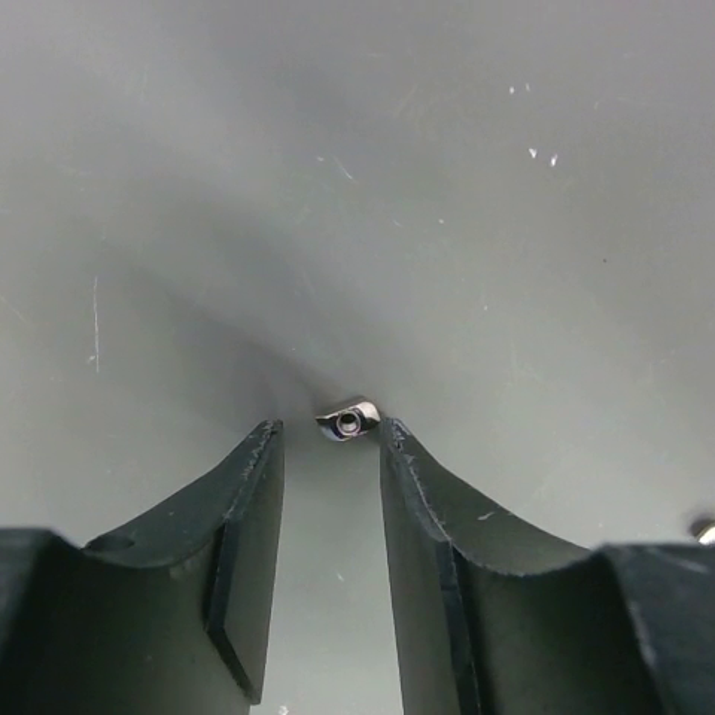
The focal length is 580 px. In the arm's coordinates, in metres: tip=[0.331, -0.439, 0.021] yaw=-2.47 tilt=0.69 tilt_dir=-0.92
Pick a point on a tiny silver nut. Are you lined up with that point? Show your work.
Tiny silver nut: at (346, 420)
Spot straight below the gripper: (330, 433)
Offset right in the image ≈ 0.004 m
Offset up in the image ≈ 0.003 m
Image right, in the arm's axes = (cos(yaw), sin(yaw)) = (cos(-2.47), sin(-2.47)) = (-0.783, -0.622)
Image up, in the arm's axes = (-sin(yaw), cos(yaw)) = (0.622, -0.783)
Move = offset right × image right + offset up × image up = 0.004 × (-0.783, -0.622) + 0.003 × (0.622, -0.783) = (-0.001, -0.005) m
New position = tip + move = (0.331, -0.439) + (-0.001, -0.005) = (0.330, -0.444) m
Distance to move = √((-0.001)² + (-0.005)²) = 0.005 m
Lined up (within 0.02 m)? 0.005 < 0.02, so yes
